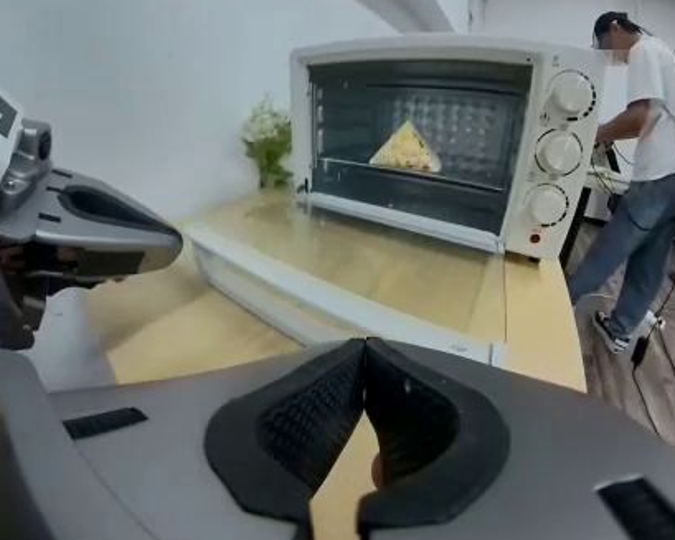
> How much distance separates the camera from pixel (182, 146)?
It's about 15.3 inches away.
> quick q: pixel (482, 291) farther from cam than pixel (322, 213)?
nope
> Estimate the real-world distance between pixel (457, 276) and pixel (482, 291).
roughly 1.4 inches
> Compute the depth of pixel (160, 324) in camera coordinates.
That's 8.9 inches.
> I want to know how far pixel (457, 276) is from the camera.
10.9 inches or so.
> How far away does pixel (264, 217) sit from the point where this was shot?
About 16.8 inches from the camera.
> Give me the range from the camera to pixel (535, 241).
Pixel (535, 241) sits about 9.9 inches away.
